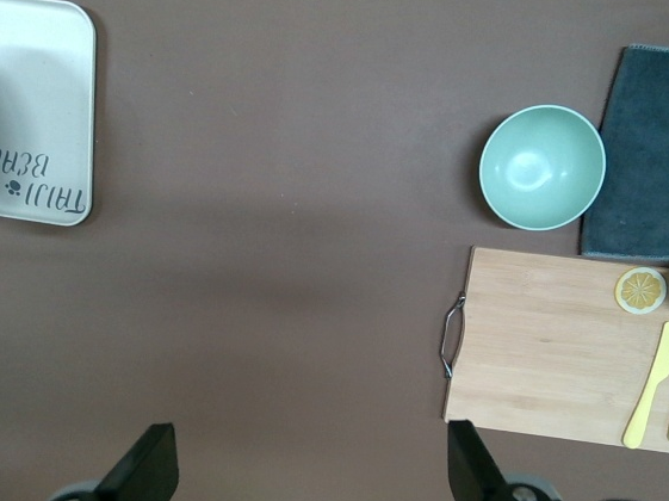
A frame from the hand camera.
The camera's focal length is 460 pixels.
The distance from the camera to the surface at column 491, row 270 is 0.56 metres.
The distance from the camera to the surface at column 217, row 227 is 0.59 metres.
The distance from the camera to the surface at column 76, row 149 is 0.58 metres.
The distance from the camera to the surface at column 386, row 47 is 0.53 metres.
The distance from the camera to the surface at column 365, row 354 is 0.60 metres.
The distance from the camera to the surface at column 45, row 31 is 0.56 metres.
